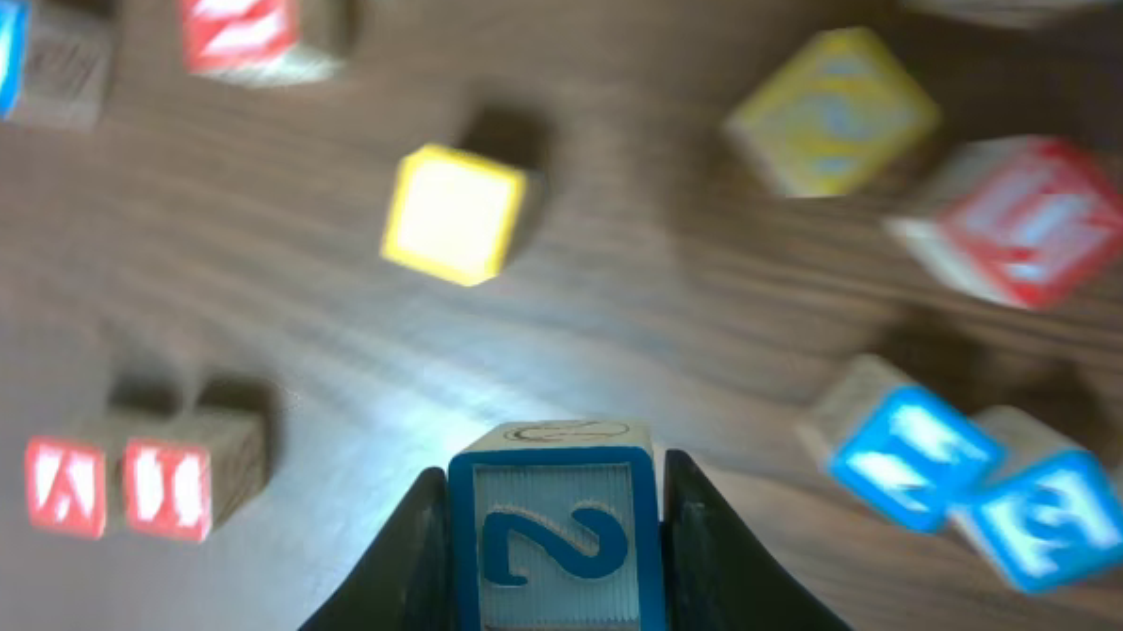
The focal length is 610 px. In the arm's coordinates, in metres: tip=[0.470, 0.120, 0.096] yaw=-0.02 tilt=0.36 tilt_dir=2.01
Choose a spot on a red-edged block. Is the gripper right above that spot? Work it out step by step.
Red-edged block: at (1020, 223)
Going straight down, the gripper lands at: (537, 513)
Error right in the picture ≈ 0.103 m
Error up in the picture ≈ 0.046 m
Picture right, in the arm's axes = (cos(yaw), sin(yaw)) = (cos(-0.02), sin(-0.02)) = (1.000, -0.020)
Picture up, in the arm's axes = (-sin(yaw), cos(yaw)) = (0.020, 1.000)
Move = error right * picture right + error up * picture up = 0.103 * (1.000, -0.020) + 0.046 * (0.020, 1.000) = (0.104, 0.044) m
New position = tip + move = (0.470, 0.120) + (0.104, 0.044) = (0.574, 0.164) m
Length of the move = sqrt(0.104^2 + 0.044^2) = 0.113 m
Lined up (within 0.02 m)? 0.113 >= 0.02, so no
